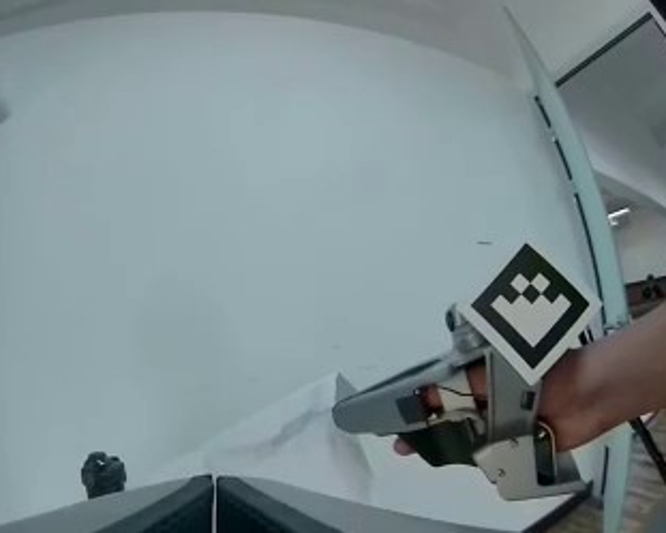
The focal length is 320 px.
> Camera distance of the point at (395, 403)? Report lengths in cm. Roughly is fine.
23 cm.
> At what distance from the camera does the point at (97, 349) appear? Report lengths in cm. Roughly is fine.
72 cm or so.
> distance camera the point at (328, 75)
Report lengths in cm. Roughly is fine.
133 cm, roughly.
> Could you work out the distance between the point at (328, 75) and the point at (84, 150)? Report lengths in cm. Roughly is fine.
99 cm
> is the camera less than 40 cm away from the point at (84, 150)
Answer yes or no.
No.
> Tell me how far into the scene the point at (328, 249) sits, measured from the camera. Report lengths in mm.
It's about 1099 mm away.
